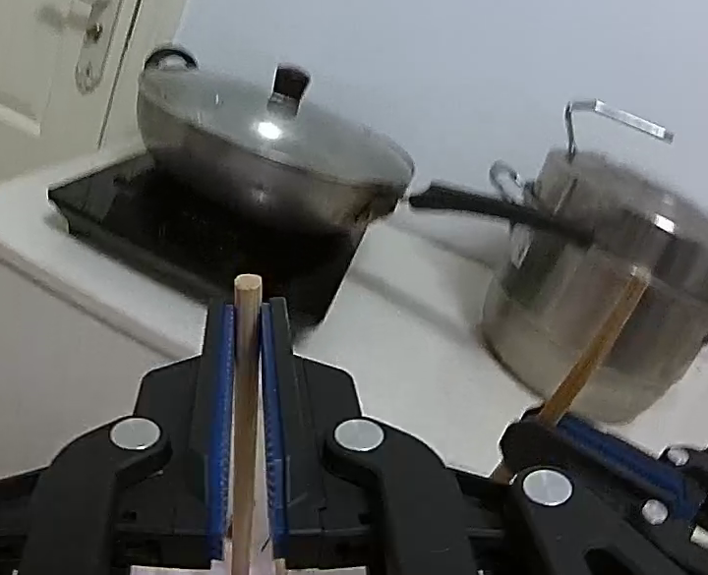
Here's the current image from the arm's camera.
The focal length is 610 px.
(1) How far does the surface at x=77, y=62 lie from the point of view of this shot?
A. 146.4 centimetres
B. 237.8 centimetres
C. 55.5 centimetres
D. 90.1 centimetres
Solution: D
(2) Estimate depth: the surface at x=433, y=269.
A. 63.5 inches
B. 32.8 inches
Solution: B
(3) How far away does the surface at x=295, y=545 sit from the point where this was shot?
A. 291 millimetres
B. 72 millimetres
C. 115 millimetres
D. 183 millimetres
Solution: B
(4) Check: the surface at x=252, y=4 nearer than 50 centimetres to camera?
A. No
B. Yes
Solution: A
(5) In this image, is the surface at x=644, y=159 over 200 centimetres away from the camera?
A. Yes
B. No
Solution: B
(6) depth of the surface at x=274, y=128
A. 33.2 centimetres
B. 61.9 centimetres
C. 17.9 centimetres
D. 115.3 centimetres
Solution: B
